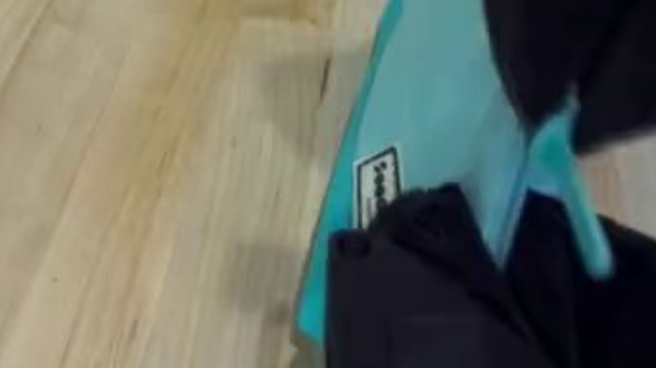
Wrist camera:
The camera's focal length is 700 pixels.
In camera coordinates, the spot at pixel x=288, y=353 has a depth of 24.7 cm.
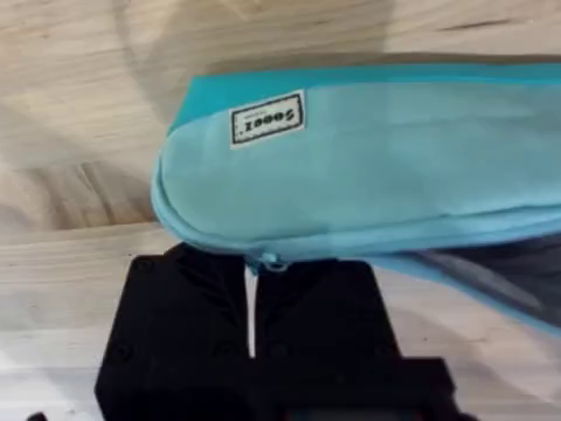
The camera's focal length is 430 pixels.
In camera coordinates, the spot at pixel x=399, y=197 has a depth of 15.1 cm.
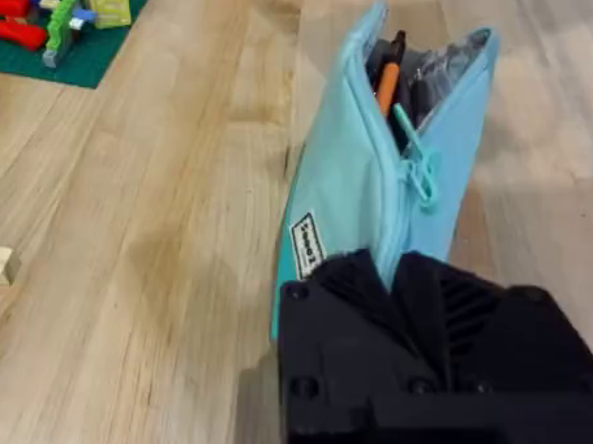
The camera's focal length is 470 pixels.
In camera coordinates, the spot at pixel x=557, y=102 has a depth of 40.8 cm.
